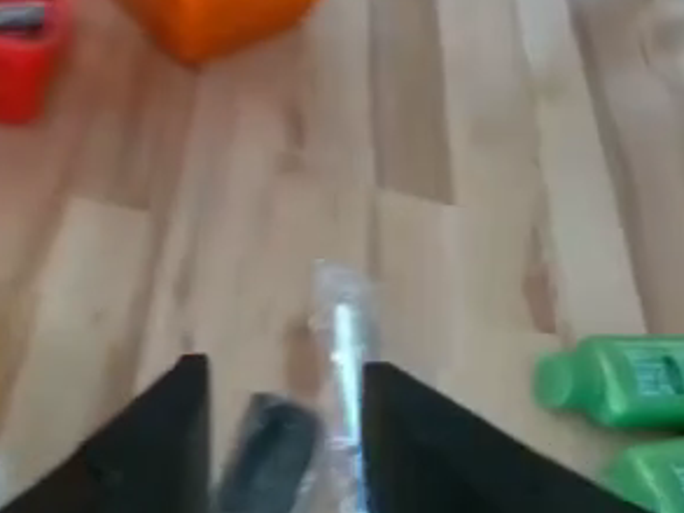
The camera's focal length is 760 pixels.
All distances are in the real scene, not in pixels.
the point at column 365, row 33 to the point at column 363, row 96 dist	5 cm
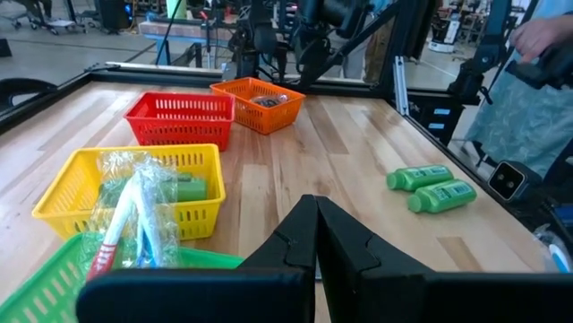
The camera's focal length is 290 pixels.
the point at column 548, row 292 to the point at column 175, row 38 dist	192 cm
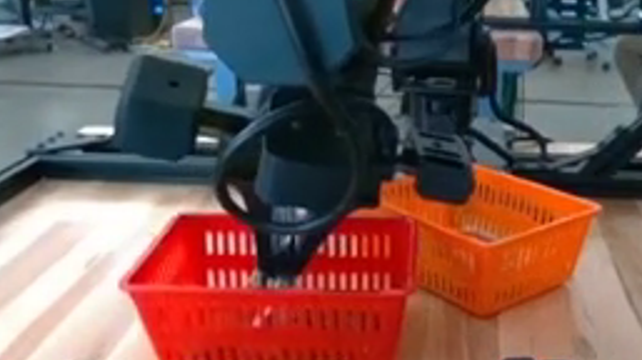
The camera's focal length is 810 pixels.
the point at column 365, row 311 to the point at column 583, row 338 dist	16 cm
